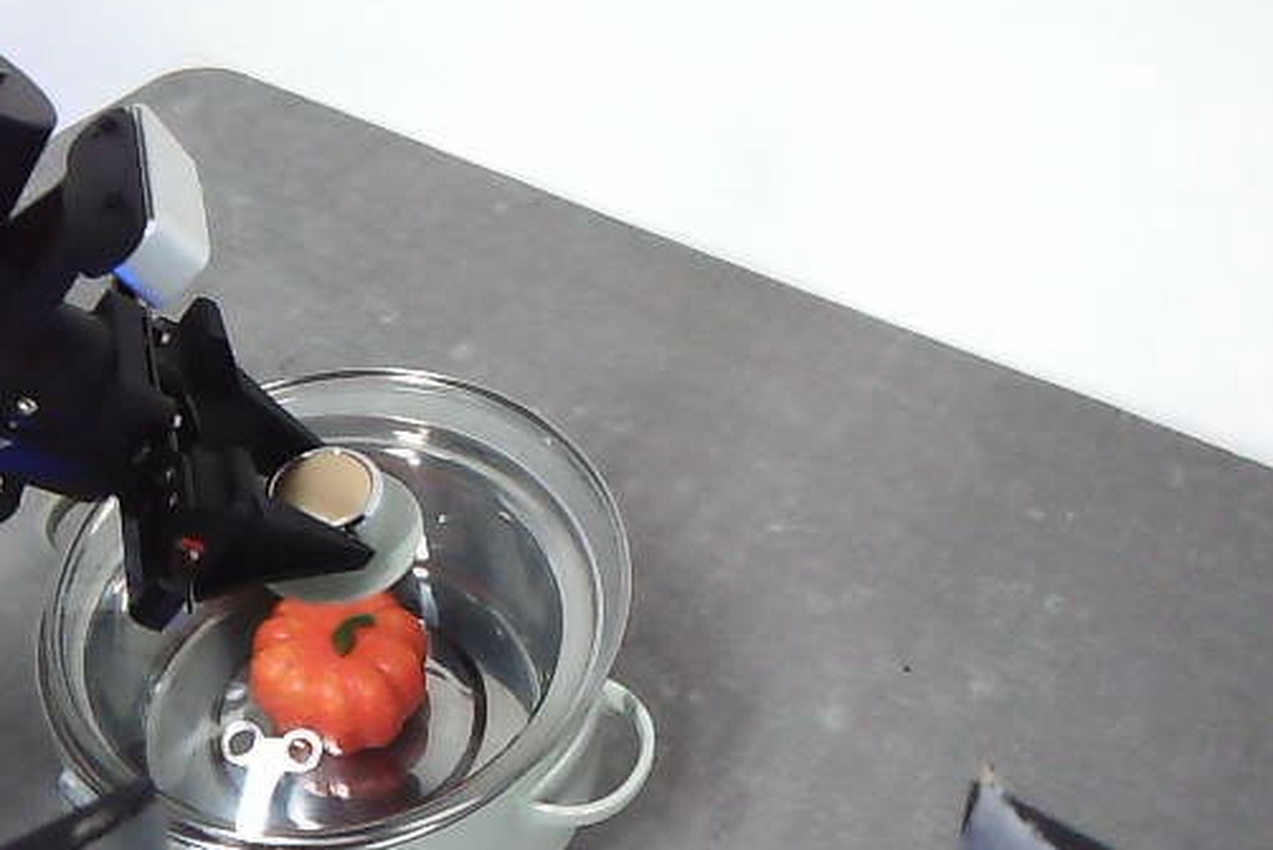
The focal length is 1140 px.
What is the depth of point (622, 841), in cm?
57.1
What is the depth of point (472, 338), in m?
0.805
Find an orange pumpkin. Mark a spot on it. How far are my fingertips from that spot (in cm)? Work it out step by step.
Where the fingertips would meet: at (567, 811), depth ≈ 13.4 cm
Orange pumpkin: at (338, 668), depth ≈ 50.3 cm
Forward = object depth - fingertip depth = 50.3 - 13.4 = 36.9 cm
Right of the fingertips ≈ -10.1 cm
Down from the fingertips ≈ 0.9 cm
Total distance = sqrt(forward^2 + right^2 + down^2) = sqrt(36.9^2 + (-10.1)^2 + 0.9^2) = 38.3 cm
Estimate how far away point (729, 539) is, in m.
0.699
